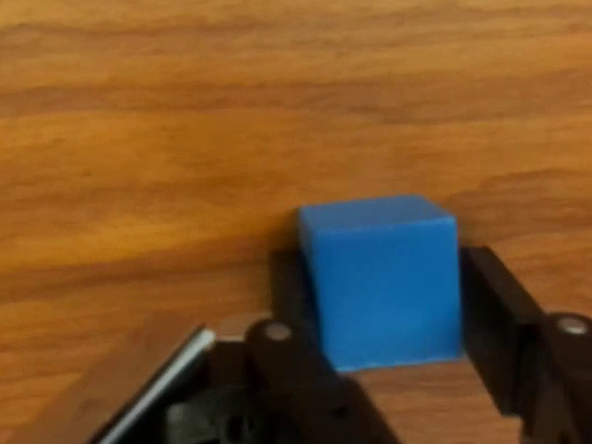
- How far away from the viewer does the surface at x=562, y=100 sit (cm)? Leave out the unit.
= 16.6
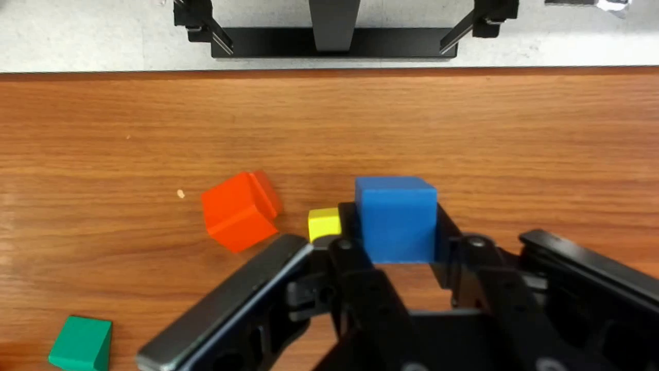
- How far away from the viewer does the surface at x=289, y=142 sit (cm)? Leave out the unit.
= 23.7
